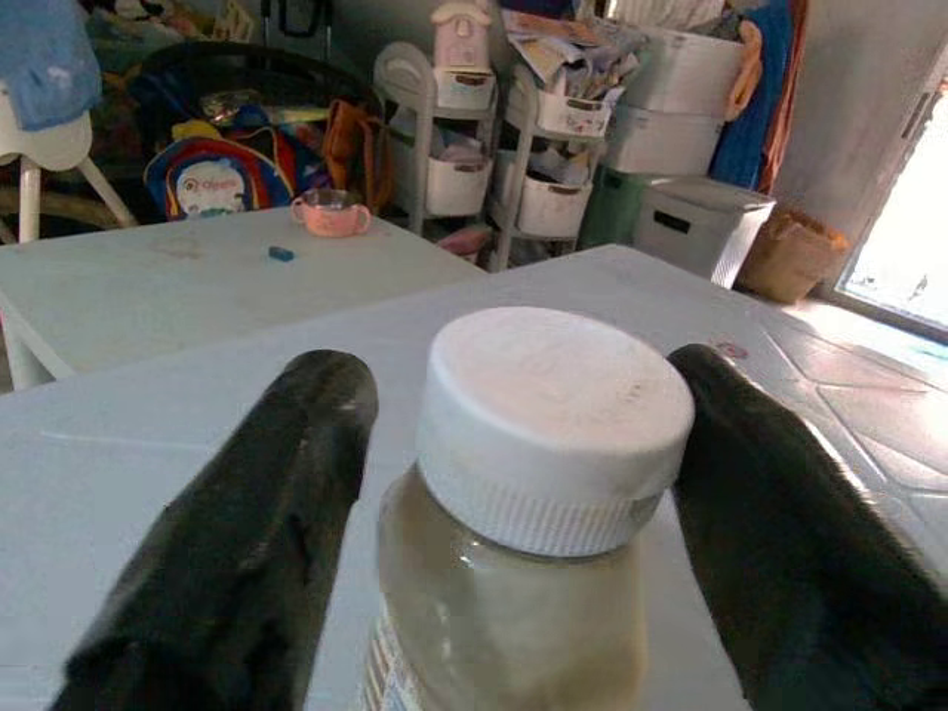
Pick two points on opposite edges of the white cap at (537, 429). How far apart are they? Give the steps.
Real size ≈ 3.4 cm
Opposite edges: (423, 396), (677, 470)
Size in the image = √((677 − 423)² + (470 − 396)²) = 265 px
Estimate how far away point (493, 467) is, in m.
0.071
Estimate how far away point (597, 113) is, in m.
1.435
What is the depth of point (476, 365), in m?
0.079
